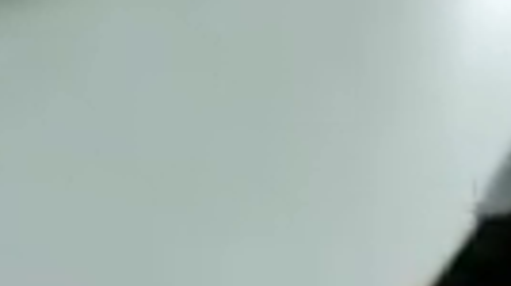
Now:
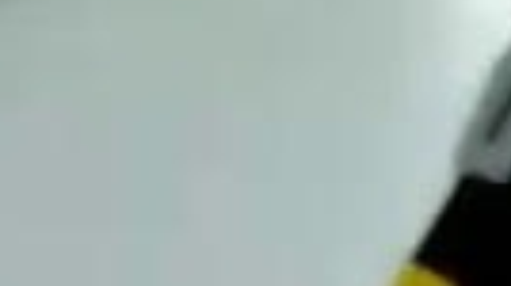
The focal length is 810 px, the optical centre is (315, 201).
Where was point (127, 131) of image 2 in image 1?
[139, 159]
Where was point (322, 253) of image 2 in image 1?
out of view
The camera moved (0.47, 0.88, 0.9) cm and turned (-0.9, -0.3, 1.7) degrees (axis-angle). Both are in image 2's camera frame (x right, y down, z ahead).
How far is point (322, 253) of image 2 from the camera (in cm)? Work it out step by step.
In image 1: out of view, so can't triangulate
Depth by eye ≈ 25.1 cm
